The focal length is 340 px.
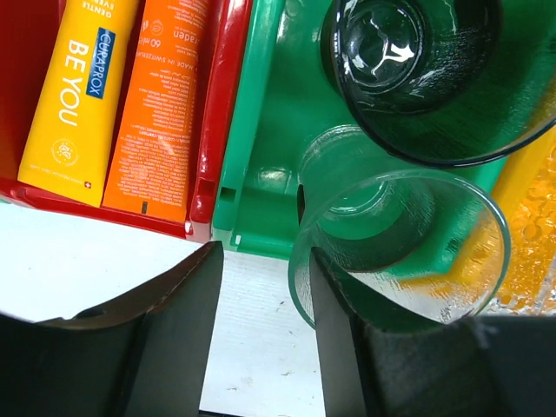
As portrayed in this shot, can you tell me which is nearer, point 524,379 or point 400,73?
point 524,379

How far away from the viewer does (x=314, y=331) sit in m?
0.287

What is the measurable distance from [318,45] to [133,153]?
12.1 cm

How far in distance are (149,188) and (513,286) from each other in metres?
0.257

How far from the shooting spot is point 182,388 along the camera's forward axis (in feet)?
0.295

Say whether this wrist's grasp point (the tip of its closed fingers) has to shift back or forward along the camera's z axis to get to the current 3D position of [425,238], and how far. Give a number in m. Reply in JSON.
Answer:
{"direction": "forward", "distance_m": 0.028}

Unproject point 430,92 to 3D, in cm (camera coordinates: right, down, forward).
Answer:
(7.6, -5.9, 16.6)

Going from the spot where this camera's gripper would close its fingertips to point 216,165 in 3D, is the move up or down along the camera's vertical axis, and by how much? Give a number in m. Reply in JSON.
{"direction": "up", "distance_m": 0.038}

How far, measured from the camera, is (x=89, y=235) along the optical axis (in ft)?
0.820

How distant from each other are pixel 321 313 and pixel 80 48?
16.6 centimetres

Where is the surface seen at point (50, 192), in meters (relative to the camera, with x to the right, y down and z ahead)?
(-0.126, -0.011, 0.189)

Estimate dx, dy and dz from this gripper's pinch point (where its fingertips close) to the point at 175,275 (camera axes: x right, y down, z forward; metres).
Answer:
(-0.025, 0.002, -0.046)

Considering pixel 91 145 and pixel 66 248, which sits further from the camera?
pixel 66 248

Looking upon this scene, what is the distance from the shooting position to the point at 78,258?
257 millimetres

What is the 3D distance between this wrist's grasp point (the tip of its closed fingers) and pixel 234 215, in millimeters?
23

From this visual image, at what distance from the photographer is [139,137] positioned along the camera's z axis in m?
0.178

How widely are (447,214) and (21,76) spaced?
0.742 ft

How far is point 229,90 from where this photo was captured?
137 mm

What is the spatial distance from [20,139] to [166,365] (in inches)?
6.78

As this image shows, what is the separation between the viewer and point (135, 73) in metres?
0.170

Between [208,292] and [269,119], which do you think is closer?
[208,292]

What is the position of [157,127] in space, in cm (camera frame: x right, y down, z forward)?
(-6.1, -4.4, 17.6)

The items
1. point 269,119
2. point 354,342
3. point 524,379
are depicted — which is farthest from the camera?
point 269,119

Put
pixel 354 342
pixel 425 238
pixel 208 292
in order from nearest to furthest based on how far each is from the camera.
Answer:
pixel 354 342, pixel 208 292, pixel 425 238

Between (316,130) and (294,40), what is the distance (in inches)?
2.12

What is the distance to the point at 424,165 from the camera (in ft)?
0.389

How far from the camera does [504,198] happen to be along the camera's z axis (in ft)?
0.496
